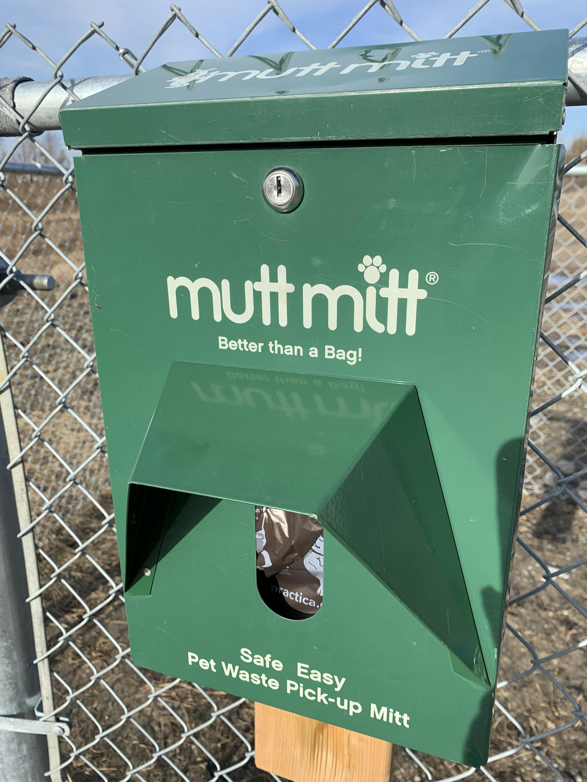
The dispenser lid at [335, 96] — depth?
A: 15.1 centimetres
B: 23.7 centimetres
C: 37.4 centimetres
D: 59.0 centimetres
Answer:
C
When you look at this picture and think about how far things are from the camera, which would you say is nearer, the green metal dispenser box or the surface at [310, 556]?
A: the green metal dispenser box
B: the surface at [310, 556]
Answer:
A
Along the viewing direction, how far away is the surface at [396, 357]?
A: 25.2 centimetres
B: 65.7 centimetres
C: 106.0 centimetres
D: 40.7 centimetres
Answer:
D
